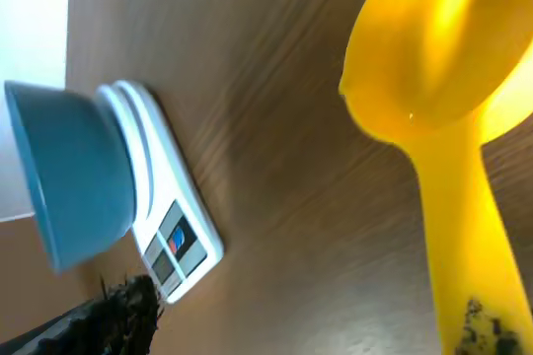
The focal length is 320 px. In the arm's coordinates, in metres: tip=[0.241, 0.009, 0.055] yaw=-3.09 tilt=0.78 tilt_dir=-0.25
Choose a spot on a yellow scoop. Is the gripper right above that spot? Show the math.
Yellow scoop: pixel (456, 64)
Where the gripper would land: (417, 231)
Offset right in the image ≈ 0.014 m
Offset up in the image ≈ 0.069 m
Image right, in the arm's axes = (cos(yaw), sin(yaw)) = (cos(-3.09), sin(-3.09)) = (-0.999, -0.052)
Image up, in the arm's axes = (-sin(yaw), cos(yaw)) = (0.052, -0.999)
Move = offset right × image right + offset up × image up = 0.014 × (-0.999, -0.052) + 0.069 × (0.052, -0.999) = (-0.010, -0.070) m
Target = tip + move = (0.241, 0.009) + (-0.010, -0.070) = (0.231, -0.061) m
Length of the move = √((-0.010)² + (-0.070)²) = 0.071 m
Lined up (within 0.02 m)? 0.071 ≥ 0.02, so no
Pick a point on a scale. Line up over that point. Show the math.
Scale: pixel (180, 246)
Where the gripper would land: (417, 231)
Offset right in the image ≈ -0.213 m
Offset up in the image ≈ -0.069 m
Image right, in the arm's axes = (cos(yaw), sin(yaw)) = (cos(-3.09), sin(-3.09)) = (-0.999, -0.052)
Image up, in the arm's axes = (-sin(yaw), cos(yaw)) = (0.052, -0.999)
Move = offset right × image right + offset up × image up = -0.213 × (-0.999, -0.052) + (-0.069) × (0.052, -0.999) = (0.209, 0.080) m
Target = tip + move = (0.241, 0.009) + (0.209, 0.080) = (0.450, 0.089) m
Length of the move = √(0.209² + 0.080²) = 0.224 m
Lined up before moving (within 0.02 m)? 0.224 ≥ 0.02, so no
